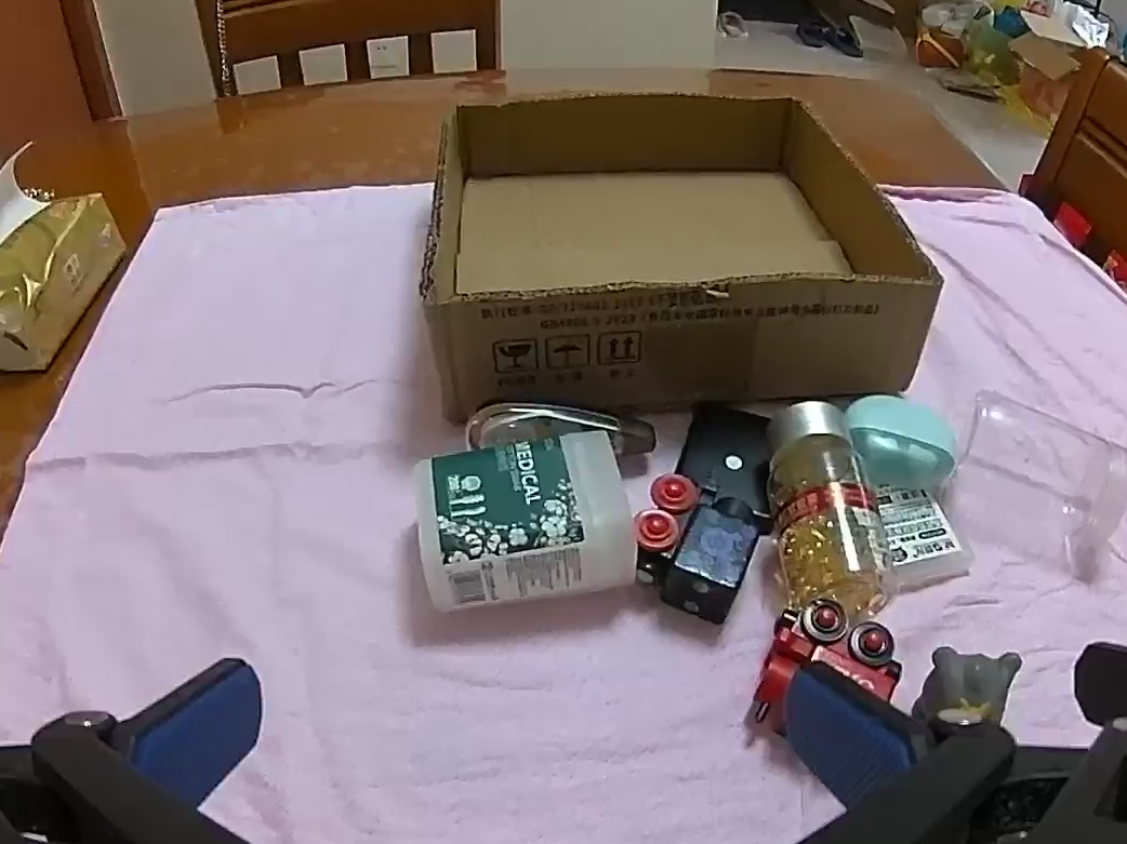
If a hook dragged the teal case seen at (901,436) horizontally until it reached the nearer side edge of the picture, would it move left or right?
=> Right
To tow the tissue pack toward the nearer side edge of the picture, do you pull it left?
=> Yes
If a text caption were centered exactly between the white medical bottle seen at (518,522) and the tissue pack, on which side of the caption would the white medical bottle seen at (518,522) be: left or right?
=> Right
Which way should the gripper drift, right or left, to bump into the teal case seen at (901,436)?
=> Right
